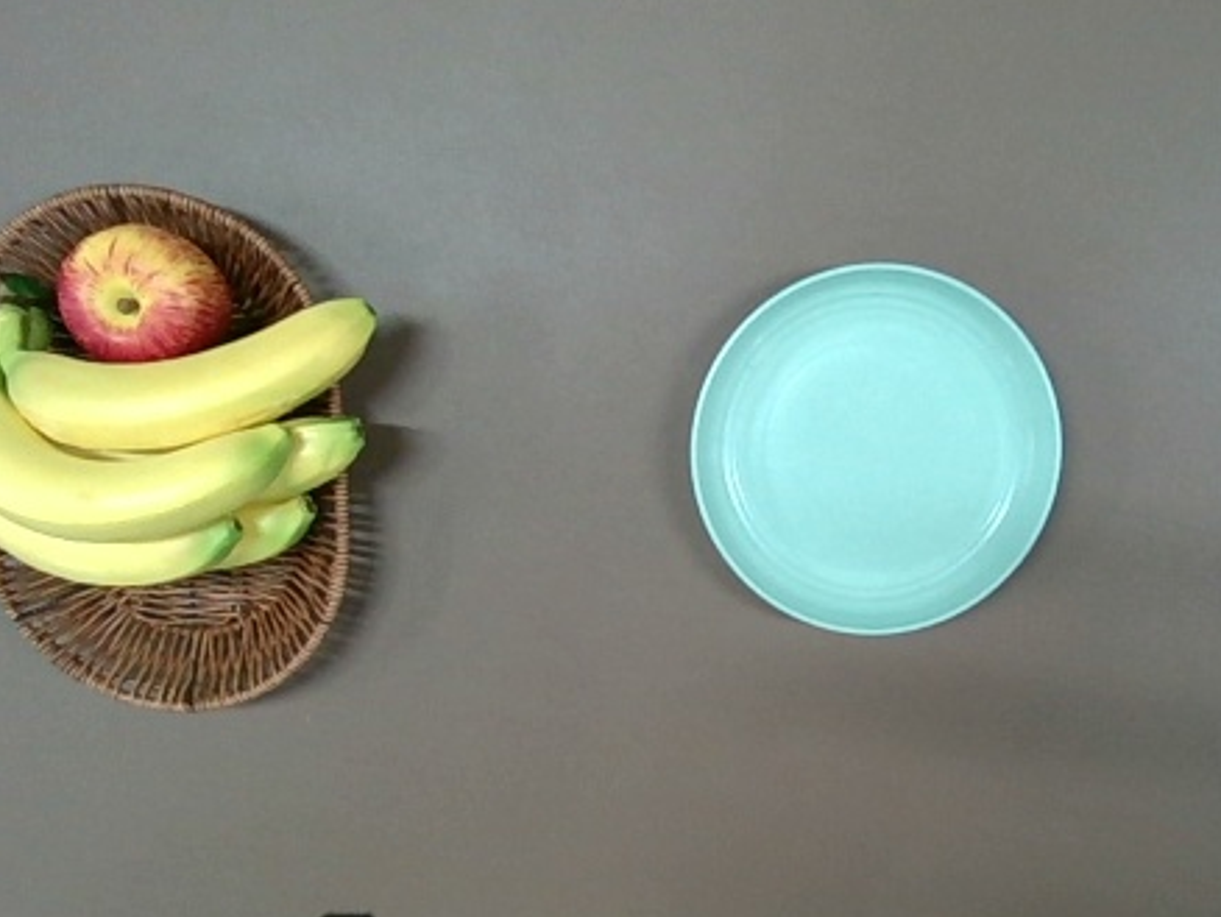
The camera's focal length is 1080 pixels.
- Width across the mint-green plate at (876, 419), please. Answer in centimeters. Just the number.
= 20.1
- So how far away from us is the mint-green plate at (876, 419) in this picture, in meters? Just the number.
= 0.600
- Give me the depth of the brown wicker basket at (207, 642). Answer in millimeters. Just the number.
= 617
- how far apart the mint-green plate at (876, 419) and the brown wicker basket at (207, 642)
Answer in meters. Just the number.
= 0.402
